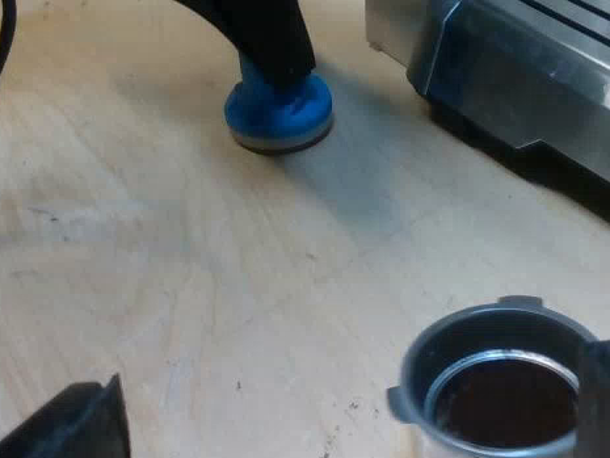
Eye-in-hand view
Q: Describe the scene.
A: A light wooden surface holds a round metal basket with dark contents and a blue round-based tool near a black gripper. Part of a shiny metal appliance is in the upper right corner. A few dark specks are scattered on the wood.
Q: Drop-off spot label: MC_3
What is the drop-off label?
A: The drop-off label is MC_3.
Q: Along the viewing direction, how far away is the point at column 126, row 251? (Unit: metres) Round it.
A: 0.33 m
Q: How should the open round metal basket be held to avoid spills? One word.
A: Upright
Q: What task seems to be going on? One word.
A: Coffee-making
